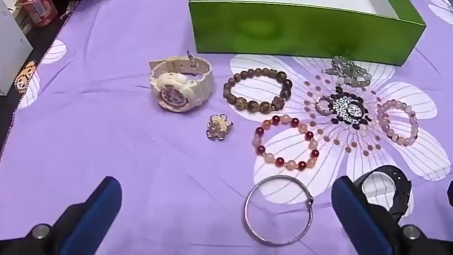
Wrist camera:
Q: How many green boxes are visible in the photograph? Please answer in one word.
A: One
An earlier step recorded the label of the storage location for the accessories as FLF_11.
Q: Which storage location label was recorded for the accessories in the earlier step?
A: The recorded storage location label was FLF_11.
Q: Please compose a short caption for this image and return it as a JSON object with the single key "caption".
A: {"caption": "Assorted wrist accessories arranged on a floral cloth before a robotic gripper"}
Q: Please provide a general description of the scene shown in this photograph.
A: Several pieces of jewellery and wrist accessories, including beaded bracelets, a metal bangle and watches, are spread out on a purple cloth with a floral print. A green box stands at the far side of the cloth. The dark jaws of a gripper are visible at the lower edge of the view.
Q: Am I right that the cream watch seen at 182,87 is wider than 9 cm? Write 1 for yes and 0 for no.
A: 0
